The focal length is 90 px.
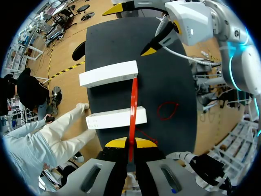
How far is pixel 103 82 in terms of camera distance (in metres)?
0.414

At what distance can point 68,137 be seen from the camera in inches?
50.55

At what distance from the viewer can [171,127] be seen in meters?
0.483

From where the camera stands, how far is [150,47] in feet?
0.604

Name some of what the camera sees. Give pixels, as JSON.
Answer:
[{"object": "red tape", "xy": [133, 106]}]

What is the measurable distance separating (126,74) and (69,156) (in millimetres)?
838

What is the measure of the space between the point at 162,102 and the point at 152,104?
6.3 cm

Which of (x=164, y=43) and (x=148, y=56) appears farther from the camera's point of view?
(x=148, y=56)

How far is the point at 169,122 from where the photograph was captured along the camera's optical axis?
0.481 metres

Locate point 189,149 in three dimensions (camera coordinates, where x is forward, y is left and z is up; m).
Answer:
(0.492, -0.444, -0.379)

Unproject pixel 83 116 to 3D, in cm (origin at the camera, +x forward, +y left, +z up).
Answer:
(126.4, 82.8, -26.8)

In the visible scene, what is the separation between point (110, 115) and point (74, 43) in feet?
6.003

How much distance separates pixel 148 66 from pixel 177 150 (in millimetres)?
600

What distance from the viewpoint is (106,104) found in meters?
0.467

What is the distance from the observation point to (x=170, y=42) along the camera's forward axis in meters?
0.159

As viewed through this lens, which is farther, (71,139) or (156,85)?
(71,139)

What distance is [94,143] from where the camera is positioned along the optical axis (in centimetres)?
130.9

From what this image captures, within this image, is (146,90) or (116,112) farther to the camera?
(146,90)
